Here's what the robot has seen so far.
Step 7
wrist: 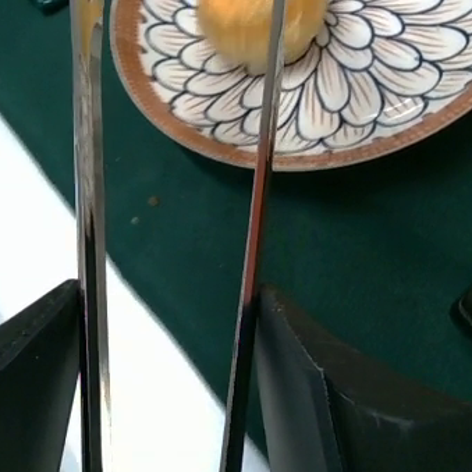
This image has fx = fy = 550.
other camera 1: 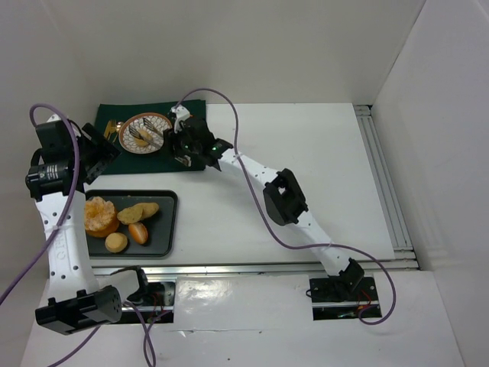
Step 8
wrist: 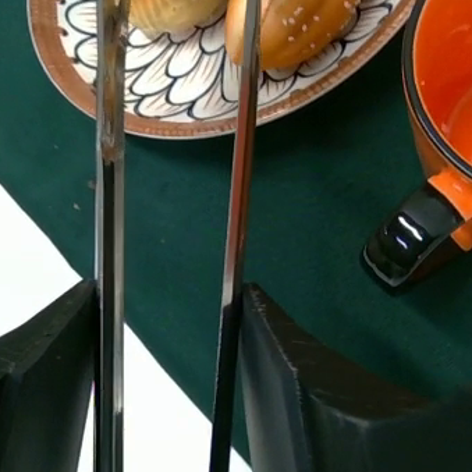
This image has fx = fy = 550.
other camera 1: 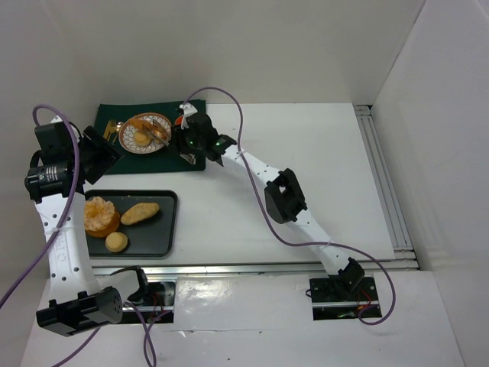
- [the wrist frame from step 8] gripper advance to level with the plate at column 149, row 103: 12 centimeters
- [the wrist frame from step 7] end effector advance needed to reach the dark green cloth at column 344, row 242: 7 centimeters
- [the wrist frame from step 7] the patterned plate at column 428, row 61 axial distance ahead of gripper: 13 centimeters
